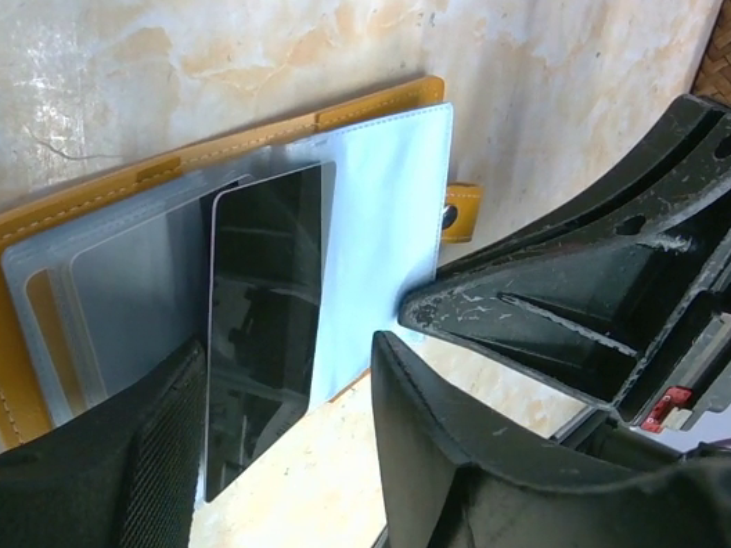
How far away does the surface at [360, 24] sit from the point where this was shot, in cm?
about 17.2 cm

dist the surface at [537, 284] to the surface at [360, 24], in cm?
about 10.3 cm

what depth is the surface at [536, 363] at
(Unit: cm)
about 22.1 cm

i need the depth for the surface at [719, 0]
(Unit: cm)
about 43.4 cm

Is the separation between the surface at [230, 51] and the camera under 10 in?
yes

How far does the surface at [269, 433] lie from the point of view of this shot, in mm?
about 182 mm

